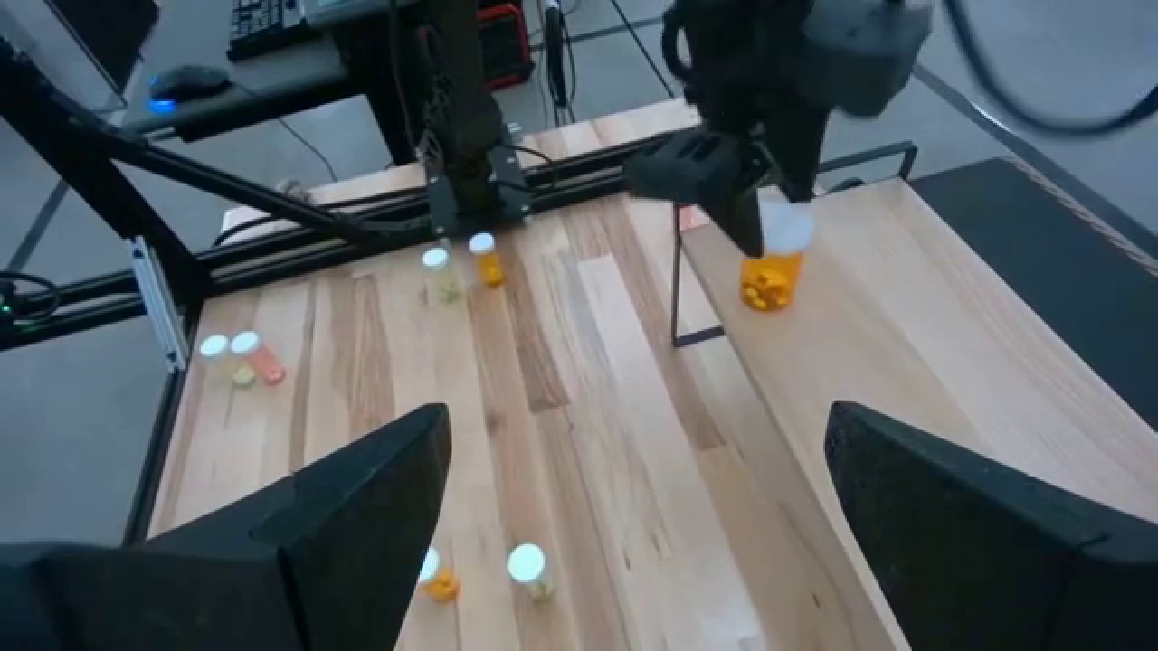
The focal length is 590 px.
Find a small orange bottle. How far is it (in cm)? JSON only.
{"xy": [769, 273], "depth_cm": 39.6}
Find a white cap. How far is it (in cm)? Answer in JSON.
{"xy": [529, 559], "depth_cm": 41.2}
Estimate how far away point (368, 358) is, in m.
0.630
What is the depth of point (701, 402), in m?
0.548
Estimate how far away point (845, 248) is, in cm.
44.7
